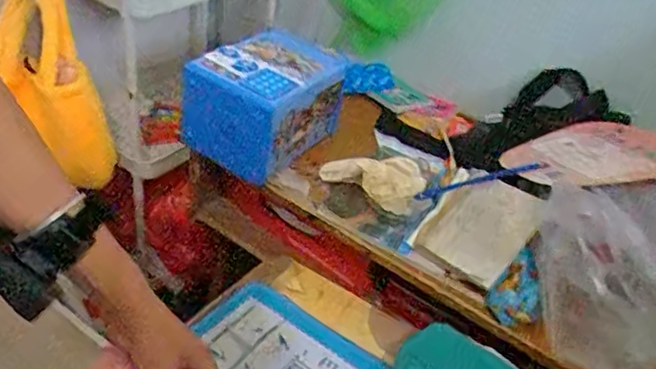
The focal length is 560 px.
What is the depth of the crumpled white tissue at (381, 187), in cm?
72.2
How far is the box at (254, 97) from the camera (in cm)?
78.8
